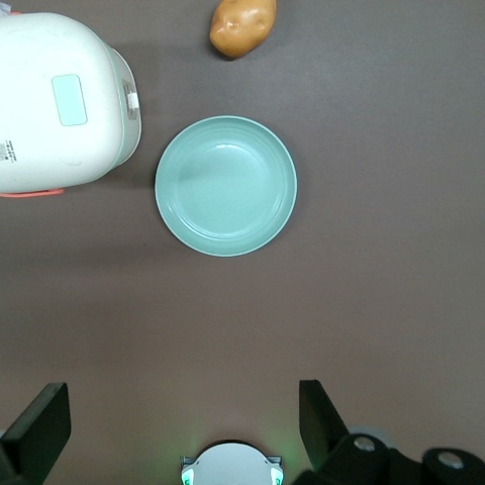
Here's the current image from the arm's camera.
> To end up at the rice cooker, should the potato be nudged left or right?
left
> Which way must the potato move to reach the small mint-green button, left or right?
left
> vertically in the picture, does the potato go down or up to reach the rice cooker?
down
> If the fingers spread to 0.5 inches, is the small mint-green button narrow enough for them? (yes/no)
no
